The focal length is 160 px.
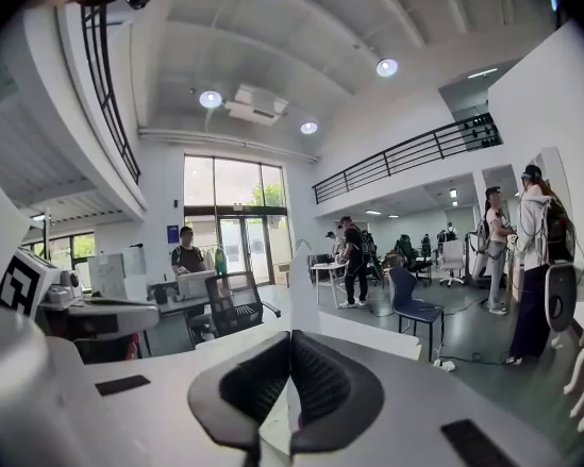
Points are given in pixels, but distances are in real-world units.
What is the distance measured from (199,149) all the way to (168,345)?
5.760 m

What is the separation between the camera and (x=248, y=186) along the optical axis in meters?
6.029

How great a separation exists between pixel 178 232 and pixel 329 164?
20.667ft

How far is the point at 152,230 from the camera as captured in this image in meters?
3.757

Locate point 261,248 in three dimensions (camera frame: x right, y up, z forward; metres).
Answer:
(-1.149, -0.547, 5.916)

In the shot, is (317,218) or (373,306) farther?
(317,218)

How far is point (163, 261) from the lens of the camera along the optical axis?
379.1 centimetres

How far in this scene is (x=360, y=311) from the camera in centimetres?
267.9

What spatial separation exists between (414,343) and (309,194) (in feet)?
23.599

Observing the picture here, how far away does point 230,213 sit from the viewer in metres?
5.419

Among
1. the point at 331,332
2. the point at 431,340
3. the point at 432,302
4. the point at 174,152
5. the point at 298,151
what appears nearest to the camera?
the point at 331,332

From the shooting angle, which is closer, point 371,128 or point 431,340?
point 431,340

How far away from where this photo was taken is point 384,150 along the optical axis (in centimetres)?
464.1

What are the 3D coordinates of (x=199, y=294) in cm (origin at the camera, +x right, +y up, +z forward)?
(-116.9, -74.2, 176.9)

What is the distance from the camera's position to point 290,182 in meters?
6.843

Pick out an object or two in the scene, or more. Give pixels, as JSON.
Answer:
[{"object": "sheet", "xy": [297, 279]}]

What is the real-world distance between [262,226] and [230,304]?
4.755 meters

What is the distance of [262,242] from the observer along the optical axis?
5.993 m
